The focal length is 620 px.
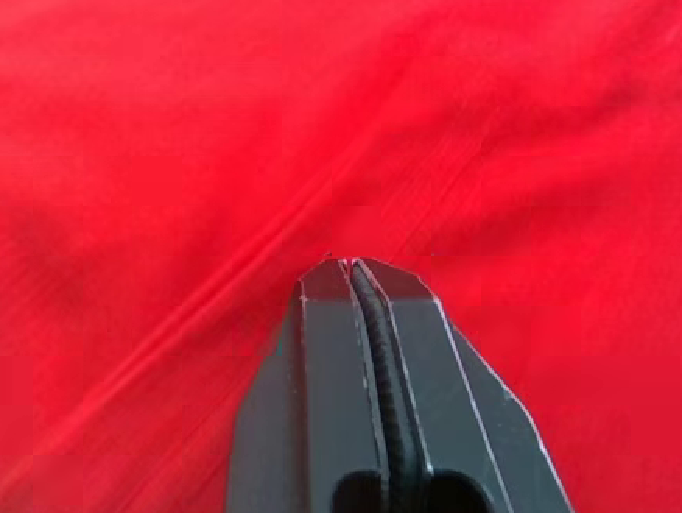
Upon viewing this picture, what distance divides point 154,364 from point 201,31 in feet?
0.260

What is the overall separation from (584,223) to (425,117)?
0.109 ft

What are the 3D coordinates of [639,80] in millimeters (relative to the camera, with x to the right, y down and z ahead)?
(57, -34, 121)

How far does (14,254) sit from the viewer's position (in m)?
0.100

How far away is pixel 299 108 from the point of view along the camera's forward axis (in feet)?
0.384

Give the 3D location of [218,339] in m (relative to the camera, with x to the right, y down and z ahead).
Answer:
(-0.019, 0.013, 0.093)

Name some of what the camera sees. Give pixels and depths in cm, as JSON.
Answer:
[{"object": "red cloth", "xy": [94, 92], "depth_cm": 12.4}]

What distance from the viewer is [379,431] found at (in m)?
0.062

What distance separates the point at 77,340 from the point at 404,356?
54mm

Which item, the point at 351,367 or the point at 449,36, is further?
the point at 449,36

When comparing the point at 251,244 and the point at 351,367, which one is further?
the point at 251,244

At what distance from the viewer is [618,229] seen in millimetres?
108

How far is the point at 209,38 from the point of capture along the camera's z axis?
132 millimetres

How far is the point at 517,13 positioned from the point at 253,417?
0.345 feet

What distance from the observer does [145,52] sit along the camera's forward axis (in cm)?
13.1

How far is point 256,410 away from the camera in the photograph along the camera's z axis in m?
0.065

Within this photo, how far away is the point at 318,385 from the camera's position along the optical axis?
2.53 inches
